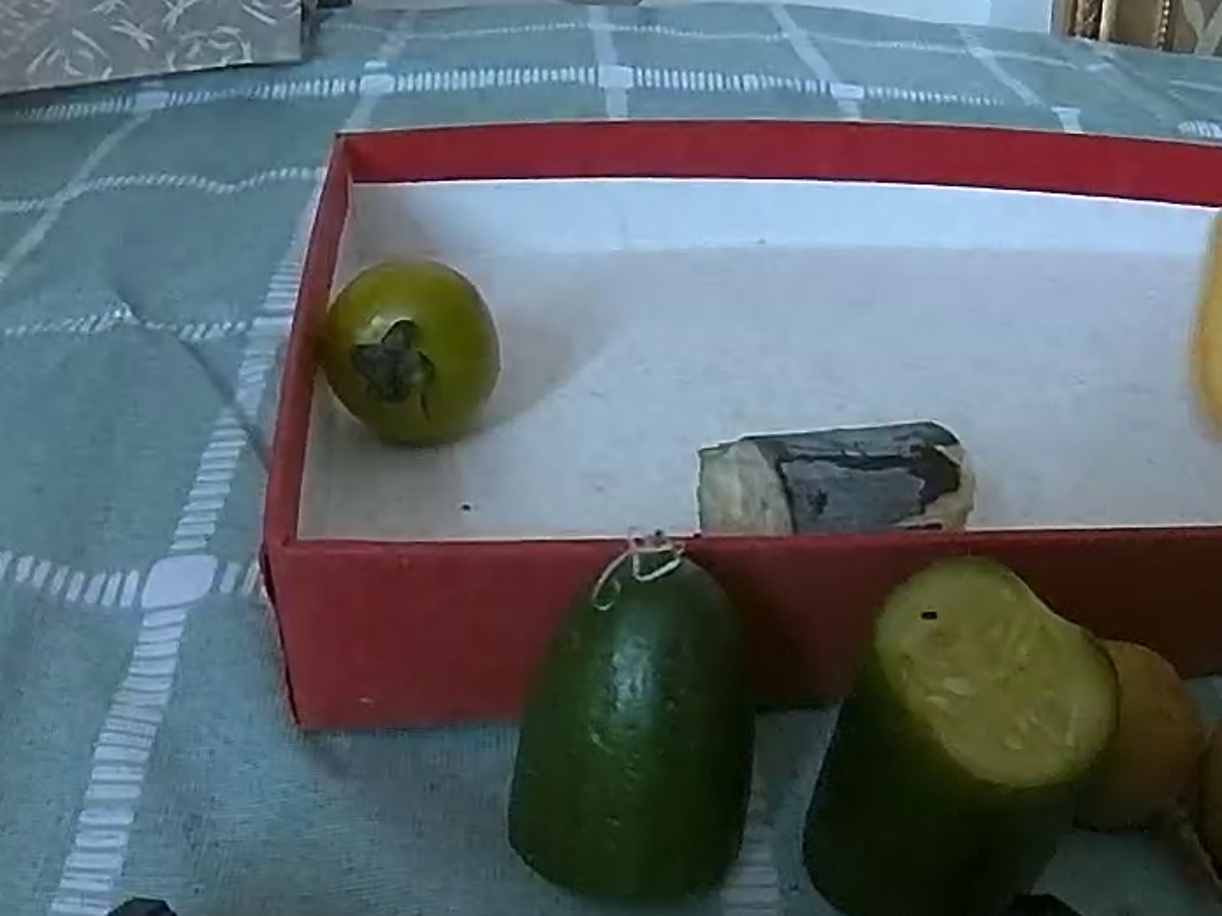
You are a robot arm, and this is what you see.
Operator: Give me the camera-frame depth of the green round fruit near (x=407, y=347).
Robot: Around 237 mm.
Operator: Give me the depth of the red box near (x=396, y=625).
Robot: Around 181 mm.
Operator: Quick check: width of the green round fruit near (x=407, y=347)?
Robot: Around 36 mm.
